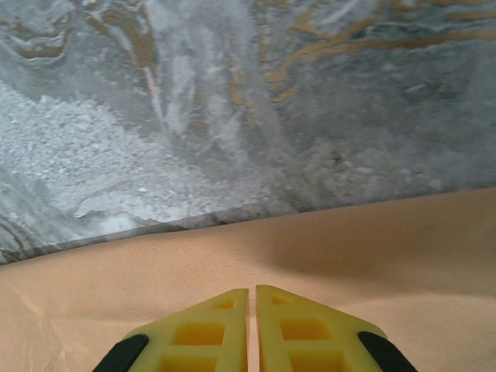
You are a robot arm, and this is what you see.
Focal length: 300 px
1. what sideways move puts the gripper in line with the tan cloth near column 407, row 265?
Right by 4.7 cm
